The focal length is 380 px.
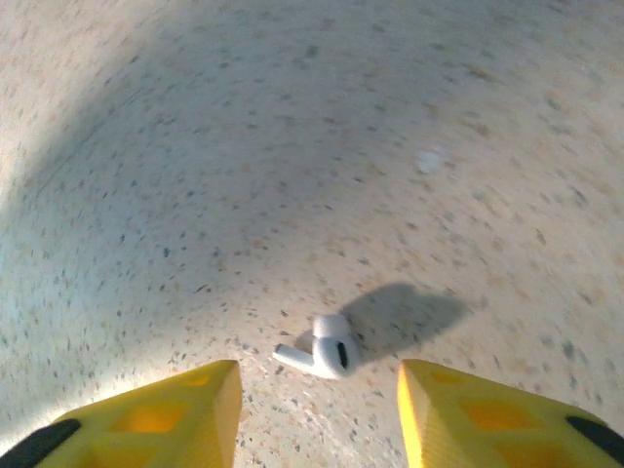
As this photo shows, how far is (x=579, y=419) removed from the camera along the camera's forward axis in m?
0.062

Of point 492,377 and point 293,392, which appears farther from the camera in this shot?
point 293,392

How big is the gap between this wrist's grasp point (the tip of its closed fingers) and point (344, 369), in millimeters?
38

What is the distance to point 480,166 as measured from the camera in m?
0.124

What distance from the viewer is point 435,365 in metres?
0.085

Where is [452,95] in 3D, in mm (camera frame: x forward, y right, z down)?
(129, 47, -48)

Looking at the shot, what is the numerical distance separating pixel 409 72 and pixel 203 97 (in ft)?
0.293

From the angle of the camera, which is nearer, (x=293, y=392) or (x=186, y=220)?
(x=293, y=392)

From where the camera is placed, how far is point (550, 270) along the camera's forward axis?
115 millimetres

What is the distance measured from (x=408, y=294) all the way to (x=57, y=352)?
18.1 centimetres

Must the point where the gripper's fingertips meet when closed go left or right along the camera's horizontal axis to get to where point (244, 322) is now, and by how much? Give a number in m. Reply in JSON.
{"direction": "left", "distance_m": 0.029}

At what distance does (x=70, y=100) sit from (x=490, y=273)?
0.219 m

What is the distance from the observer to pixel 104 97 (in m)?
0.192

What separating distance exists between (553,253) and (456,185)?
3.5 cm

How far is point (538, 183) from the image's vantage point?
11.8 centimetres

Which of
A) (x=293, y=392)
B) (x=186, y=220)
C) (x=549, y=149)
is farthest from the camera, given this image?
(x=186, y=220)

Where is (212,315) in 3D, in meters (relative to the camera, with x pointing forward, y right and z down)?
(0.160, -0.043, 0.033)

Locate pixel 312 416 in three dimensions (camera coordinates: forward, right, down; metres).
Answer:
(0.141, 0.000, 0.066)

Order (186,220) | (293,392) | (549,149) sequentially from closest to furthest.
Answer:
(549,149) < (293,392) < (186,220)

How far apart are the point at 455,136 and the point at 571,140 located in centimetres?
3.4

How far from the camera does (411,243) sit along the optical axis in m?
0.131

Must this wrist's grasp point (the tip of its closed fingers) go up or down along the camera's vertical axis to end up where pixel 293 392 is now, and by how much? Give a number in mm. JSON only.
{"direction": "down", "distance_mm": 24}

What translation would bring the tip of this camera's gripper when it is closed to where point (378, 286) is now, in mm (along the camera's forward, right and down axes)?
(42, 22, -18)

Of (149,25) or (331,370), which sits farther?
(149,25)

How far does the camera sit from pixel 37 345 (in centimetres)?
20.0

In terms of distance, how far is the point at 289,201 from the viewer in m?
0.150
